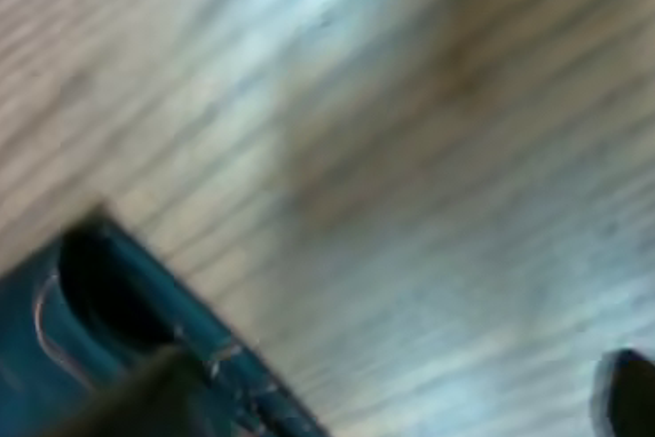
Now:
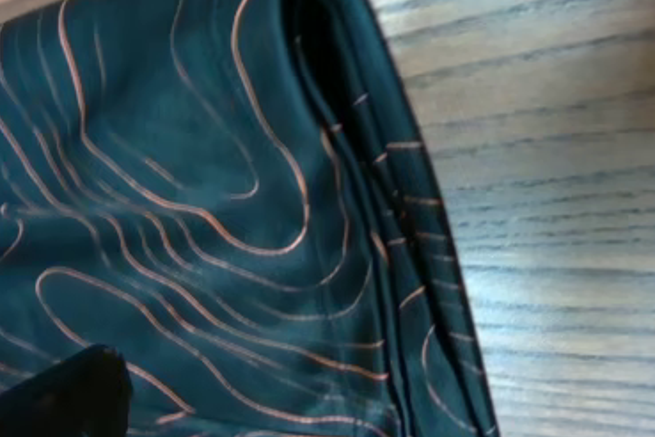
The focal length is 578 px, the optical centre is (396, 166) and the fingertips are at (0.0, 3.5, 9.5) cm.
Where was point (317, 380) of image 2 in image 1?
out of view
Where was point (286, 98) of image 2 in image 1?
[97, 361]
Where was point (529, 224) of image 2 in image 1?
[361, 367]
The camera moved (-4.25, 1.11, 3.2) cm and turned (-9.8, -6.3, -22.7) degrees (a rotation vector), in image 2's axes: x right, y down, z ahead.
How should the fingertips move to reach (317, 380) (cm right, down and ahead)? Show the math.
Same point in image 1: out of view, so can't triangulate
Depth by eye ~ 18.4 cm
Right of the camera = (x - centre x) * depth / focal length = (317 - 396) * 18.4 / 578 = -2.5 cm
Down from the camera = (y - centre y) * depth / focal length = (380 - 166) * 18.4 / 578 = 6.8 cm
Offset = (right, down, depth) - fingertips = (-2.5, 6.8, 18.4) - (0.0, 3.5, 9.5) = (-2.5, 3.3, 8.9) cm
Is that point where the fingertips would close? no
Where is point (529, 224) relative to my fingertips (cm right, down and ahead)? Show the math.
Same point in image 1: (361, 367)
Lens distortion: small
With the camera's turn undone = (361, 367) rotated by (9.8, 6.3, 22.7) degrees = (371, 248)
Disparity in x = 371 - 529 = -158 px
Pixels from centre = 371 - 396 = -25 px
Depth = (focal length * move right - pixels from centre * move ahead) / disparity = (578 * (-4.25) - (-25) * 3.2) / (-158) = (-2456.5 - (-80)) / (-158) = -2376.5 / (-158) = 15.0 cm
Right of the camera = (x - centre x) * depth / focal length = (529 - 396) * 15.0 / 578 = 3.5 cm
Down from the camera = (y - centre y) * depth / focal length = (224 - 166) * 15.0 / 578 = 1.5 cm
Offset = (right, down, depth) - fingertips = (3.5, 1.5, 15.0) - (0.0, 3.5, 9.5) = (3.5, -2.0, 5.5) cm
Is that point where the fingertips would close? no
